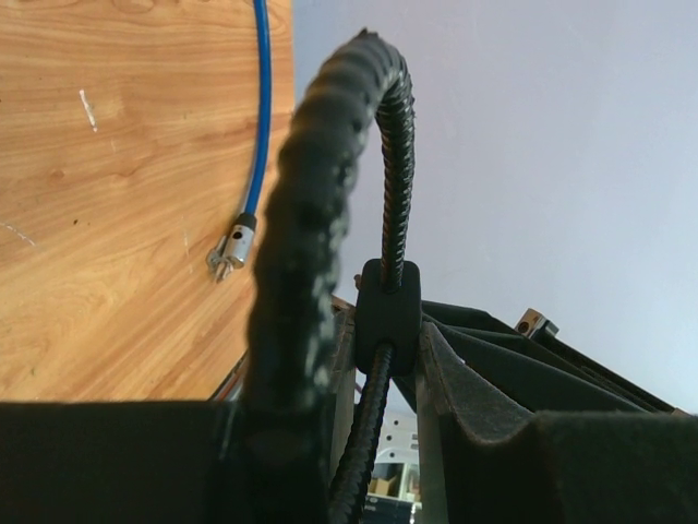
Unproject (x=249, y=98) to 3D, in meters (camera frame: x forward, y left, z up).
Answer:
(0.524, 0.107, 0.177)

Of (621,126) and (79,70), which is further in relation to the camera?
(621,126)

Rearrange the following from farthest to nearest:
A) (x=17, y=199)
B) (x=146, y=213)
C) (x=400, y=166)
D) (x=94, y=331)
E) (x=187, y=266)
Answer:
(x=187, y=266) → (x=146, y=213) → (x=94, y=331) → (x=17, y=199) → (x=400, y=166)

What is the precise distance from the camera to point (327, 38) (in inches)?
27.52

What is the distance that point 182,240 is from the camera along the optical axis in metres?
0.43

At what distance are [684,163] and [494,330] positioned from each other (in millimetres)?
623

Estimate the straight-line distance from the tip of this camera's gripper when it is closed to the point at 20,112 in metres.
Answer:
0.24

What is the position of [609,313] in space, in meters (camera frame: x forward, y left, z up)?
(0.753, -0.437, -0.087)

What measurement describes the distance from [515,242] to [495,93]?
0.769ft

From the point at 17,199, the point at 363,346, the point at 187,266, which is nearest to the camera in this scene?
the point at 363,346

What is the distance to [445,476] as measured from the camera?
0.241ft

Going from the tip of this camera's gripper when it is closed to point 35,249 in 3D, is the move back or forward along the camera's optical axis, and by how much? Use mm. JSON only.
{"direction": "forward", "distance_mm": 135}

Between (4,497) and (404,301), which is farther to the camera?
(404,301)

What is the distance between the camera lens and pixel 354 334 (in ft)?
0.43

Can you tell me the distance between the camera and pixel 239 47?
0.49m

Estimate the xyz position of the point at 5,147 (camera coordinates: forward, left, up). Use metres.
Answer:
(0.261, 0.179, 0.060)

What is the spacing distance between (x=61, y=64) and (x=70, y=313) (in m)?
0.15

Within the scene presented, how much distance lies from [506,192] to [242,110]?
0.42m

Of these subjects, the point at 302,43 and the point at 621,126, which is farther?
the point at 302,43

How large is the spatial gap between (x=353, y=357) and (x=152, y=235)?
30.7 cm

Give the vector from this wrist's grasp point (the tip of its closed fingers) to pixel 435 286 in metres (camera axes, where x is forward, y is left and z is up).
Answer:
(0.662, -0.140, -0.023)

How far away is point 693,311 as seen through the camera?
0.72 metres

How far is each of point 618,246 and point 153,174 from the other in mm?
666

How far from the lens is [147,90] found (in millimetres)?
363

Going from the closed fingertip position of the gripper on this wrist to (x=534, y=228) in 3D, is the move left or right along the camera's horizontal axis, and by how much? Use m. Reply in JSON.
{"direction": "right", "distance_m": 0.286}

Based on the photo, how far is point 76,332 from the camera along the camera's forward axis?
320mm

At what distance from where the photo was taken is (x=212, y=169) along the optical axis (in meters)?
0.46
